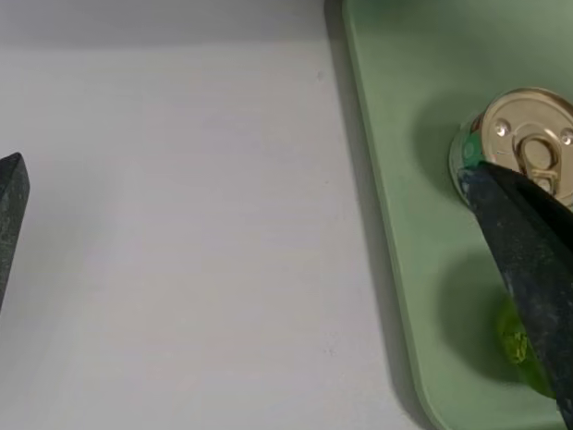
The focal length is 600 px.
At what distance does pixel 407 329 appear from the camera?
0.979ft

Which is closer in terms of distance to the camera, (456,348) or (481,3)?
(456,348)

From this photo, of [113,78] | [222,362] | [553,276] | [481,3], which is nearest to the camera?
[553,276]

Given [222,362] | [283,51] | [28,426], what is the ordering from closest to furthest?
[28,426] < [222,362] < [283,51]

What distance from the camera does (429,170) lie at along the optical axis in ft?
1.095

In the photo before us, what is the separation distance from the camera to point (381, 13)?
35.5 centimetres

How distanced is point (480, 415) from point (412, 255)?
81mm

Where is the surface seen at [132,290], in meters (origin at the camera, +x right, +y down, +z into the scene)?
(-0.072, 0.035, 0.272)

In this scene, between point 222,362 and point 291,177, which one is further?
point 291,177

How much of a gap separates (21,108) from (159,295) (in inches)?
4.55

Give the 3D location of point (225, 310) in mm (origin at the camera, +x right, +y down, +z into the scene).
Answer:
(-29, 45, 282)

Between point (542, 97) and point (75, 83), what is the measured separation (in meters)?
0.240

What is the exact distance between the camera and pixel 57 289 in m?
0.261

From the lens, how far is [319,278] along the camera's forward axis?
300 mm

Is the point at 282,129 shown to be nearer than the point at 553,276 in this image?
No

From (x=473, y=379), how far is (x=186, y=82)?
20.7 cm

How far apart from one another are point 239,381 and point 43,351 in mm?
89

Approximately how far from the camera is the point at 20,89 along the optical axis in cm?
28.2

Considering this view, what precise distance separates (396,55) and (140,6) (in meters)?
0.147

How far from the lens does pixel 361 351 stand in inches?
11.66

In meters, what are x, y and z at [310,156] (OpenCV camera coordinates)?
(0.012, -0.031, 0.319)

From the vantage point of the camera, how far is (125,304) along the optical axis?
269 millimetres

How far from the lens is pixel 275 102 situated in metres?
0.322
